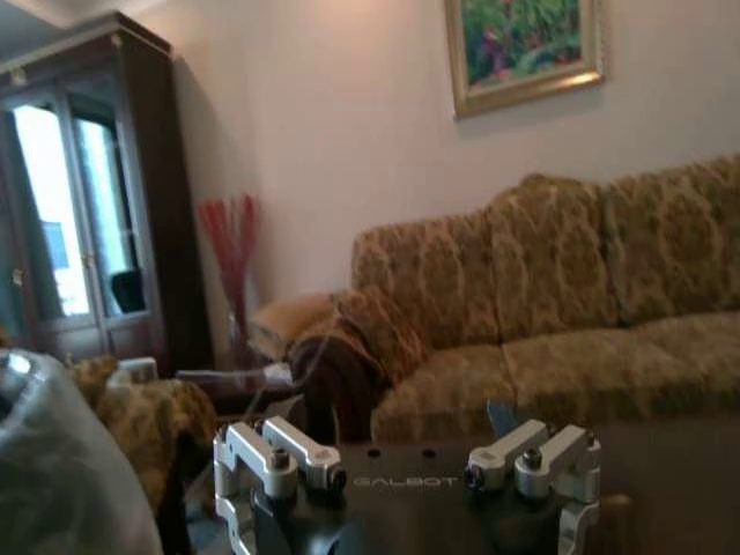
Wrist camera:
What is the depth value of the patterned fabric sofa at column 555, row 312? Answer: roughly 182.6 centimetres
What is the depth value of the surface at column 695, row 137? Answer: roughly 196.4 centimetres
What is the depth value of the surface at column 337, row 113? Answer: roughly 237.6 centimetres
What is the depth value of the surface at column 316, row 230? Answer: roughly 246.2 centimetres
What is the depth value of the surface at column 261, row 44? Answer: roughly 245.3 centimetres
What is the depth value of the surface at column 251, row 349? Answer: roughly 226.8 centimetres
